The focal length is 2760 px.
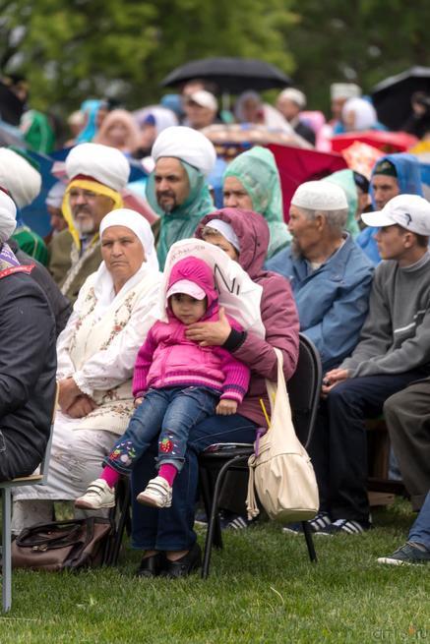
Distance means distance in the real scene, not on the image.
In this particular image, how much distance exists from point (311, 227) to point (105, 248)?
5.34 feet

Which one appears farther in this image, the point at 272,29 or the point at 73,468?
the point at 272,29

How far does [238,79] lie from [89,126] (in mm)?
7196

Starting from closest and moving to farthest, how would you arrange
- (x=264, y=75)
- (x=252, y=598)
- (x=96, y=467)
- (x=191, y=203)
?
1. (x=252, y=598)
2. (x=96, y=467)
3. (x=191, y=203)
4. (x=264, y=75)

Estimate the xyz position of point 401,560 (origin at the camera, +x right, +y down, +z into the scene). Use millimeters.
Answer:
(828, 1059, 12203)

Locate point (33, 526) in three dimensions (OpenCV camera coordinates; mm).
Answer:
(-853, 964, 12984)

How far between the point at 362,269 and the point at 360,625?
527 centimetres

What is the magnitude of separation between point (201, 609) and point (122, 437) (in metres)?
1.71

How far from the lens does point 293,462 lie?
38.2ft

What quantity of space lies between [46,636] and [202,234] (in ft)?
12.2

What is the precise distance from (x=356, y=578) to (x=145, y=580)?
0.91 m

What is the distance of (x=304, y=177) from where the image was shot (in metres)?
20.1

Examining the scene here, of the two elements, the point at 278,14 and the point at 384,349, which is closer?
the point at 384,349

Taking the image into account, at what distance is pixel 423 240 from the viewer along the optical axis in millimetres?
14625

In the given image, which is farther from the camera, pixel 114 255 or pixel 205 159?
pixel 205 159

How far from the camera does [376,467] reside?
15516 millimetres

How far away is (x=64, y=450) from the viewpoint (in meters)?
13.1

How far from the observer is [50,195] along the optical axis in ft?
61.8

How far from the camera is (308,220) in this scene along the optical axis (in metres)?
15.2

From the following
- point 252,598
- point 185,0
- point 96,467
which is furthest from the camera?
point 185,0

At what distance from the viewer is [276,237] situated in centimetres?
1647

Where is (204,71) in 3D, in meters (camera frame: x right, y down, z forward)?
(-0.14, -3.21, 35.22)

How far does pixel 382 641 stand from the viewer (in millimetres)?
9641
